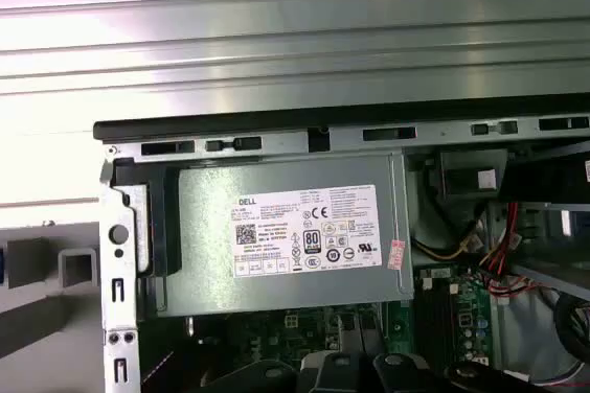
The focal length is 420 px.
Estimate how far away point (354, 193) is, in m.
0.217
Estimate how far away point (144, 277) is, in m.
0.203
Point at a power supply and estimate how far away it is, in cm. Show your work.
Pixel: (287, 233)
Opposite edges: (180, 242), (407, 225)
Apparent size = √((407 − 180)² + (242 − 225)²) = 228 px
Actual size ≈ 11.9 cm
Depth = focal length × actual size ÷ apparent size = 420 × 11.9 ÷ 228 = 21.9 cm
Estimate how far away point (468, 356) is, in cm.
34.2
